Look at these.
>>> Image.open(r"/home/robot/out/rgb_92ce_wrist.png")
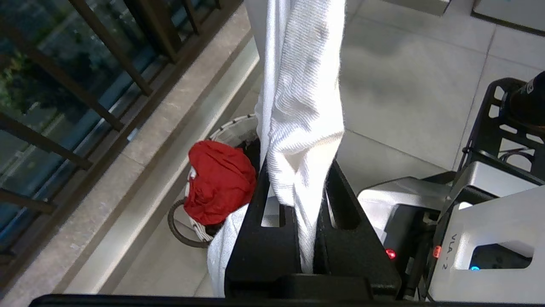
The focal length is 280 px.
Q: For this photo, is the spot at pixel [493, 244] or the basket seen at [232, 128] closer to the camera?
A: The spot at pixel [493, 244].
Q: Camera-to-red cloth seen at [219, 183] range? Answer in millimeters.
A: 657 mm.
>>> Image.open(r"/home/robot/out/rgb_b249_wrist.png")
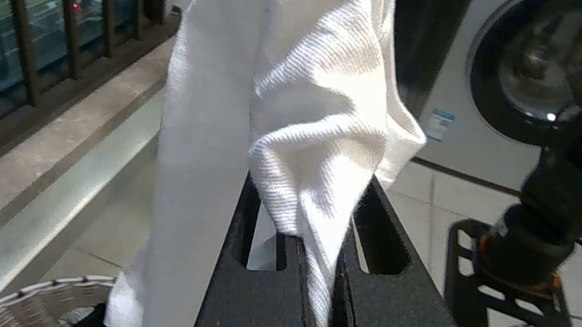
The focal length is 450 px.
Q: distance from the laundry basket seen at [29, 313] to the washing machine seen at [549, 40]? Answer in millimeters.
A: 1338 mm.
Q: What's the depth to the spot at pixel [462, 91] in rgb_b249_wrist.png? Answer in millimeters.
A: 1369 mm.
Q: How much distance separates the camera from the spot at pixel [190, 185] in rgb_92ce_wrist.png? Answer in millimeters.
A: 682 mm.
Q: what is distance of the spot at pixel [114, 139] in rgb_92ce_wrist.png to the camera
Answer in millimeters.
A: 764 mm.
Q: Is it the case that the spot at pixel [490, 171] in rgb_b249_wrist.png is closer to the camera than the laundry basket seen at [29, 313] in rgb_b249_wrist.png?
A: No.
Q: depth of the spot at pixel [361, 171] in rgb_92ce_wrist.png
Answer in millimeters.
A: 1022 mm.
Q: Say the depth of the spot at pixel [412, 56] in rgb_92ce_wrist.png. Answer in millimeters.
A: 1207 mm.
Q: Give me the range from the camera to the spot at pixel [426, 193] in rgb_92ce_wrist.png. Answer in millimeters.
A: 723 mm.
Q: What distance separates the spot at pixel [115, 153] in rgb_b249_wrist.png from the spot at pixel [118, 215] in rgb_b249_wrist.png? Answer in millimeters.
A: 160 mm.
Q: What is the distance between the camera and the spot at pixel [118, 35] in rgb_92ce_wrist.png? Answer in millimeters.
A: 707 mm.
